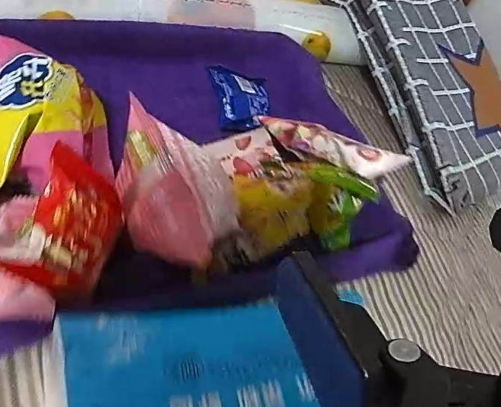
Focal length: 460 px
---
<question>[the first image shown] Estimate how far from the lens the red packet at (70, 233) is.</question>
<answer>18.1 centimetres</answer>
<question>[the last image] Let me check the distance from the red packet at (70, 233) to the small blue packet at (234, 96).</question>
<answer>19.0 centimetres</answer>
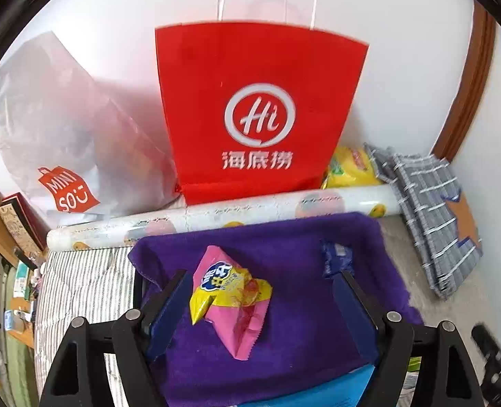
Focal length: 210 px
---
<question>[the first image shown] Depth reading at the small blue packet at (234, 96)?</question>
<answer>33.3 centimetres</answer>
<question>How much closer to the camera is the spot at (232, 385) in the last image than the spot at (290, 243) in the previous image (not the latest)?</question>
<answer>10.3 centimetres</answer>
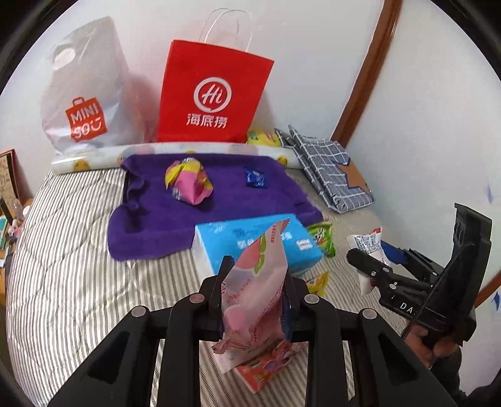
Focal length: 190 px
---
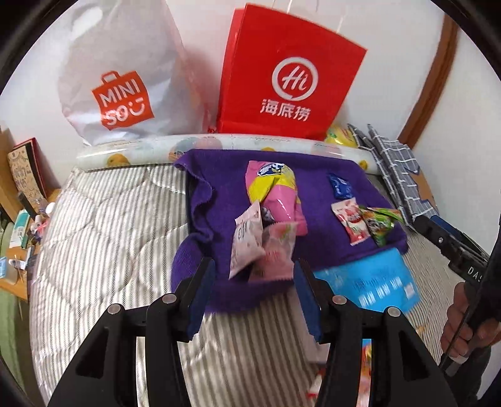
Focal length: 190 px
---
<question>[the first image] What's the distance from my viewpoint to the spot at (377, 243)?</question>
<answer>29.4 centimetres</answer>
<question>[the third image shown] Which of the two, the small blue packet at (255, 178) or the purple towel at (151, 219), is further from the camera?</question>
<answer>the small blue packet</answer>
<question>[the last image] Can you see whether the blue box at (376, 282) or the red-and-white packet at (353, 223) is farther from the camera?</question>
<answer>the red-and-white packet</answer>
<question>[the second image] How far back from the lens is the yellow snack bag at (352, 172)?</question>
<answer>35.8 centimetres</answer>
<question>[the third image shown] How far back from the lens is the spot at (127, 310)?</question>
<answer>16.7 centimetres</answer>
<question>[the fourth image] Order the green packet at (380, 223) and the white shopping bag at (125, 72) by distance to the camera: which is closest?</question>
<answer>the white shopping bag</answer>
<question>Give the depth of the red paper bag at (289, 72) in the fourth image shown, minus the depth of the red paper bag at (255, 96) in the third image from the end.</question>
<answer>4.0 centimetres</answer>
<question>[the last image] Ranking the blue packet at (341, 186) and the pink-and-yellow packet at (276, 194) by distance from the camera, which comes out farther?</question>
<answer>the blue packet</answer>
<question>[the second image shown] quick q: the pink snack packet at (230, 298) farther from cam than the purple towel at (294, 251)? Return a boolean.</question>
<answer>false</answer>
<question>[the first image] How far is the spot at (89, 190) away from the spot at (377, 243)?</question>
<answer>18.9 centimetres</answer>
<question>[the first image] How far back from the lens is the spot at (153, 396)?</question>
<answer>16.0 centimetres</answer>
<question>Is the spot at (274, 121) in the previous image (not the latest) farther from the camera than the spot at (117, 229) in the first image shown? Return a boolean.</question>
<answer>true</answer>
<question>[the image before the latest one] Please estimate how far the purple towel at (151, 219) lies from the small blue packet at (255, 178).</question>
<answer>23.1 centimetres</answer>
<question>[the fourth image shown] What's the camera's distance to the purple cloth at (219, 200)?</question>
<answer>25.8 centimetres</answer>
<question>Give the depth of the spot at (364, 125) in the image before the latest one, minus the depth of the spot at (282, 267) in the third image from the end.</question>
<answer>36.6 centimetres</answer>
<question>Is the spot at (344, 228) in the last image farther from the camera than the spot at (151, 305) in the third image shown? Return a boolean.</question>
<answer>true</answer>
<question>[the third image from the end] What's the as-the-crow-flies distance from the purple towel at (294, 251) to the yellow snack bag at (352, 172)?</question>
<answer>19.5 centimetres</answer>
